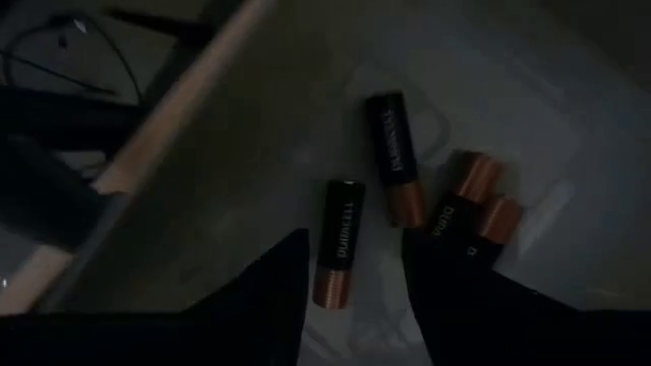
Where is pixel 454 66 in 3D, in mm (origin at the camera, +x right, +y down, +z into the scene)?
(47, -44, 121)

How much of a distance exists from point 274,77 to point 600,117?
0.121m

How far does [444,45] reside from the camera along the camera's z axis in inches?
4.73

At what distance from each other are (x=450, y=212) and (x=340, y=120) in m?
0.054

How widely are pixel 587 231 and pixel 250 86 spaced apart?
140 millimetres

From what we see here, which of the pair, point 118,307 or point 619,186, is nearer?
point 619,186

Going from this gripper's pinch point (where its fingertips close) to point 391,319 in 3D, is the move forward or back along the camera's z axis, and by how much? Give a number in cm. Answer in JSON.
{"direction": "forward", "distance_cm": 2.6}

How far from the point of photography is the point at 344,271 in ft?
0.416

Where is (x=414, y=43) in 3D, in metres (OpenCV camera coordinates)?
(0.032, -0.053, 0.121)

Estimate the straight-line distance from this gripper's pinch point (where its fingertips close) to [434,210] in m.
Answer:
0.036

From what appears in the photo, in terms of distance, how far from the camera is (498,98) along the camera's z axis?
4.76 inches

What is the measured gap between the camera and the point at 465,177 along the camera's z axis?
0.395 feet

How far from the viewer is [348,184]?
12.3cm

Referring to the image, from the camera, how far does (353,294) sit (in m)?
0.135

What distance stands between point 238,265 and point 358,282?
1.96 inches

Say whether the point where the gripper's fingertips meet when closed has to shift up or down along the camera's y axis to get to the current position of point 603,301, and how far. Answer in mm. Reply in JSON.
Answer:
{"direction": "down", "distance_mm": 26}

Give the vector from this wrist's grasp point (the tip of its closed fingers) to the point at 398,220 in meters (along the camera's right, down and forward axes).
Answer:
(0.017, -0.006, 0.016)

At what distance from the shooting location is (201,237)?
0.446 feet

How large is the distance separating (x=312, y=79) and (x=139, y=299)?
11.9 centimetres

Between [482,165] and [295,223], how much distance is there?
0.242 ft

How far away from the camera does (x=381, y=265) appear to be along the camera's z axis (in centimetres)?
13.3

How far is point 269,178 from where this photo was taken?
13.1cm

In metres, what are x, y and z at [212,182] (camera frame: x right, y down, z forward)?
(-0.047, -0.002, 0.133)

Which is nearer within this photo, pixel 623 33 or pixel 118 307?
pixel 623 33
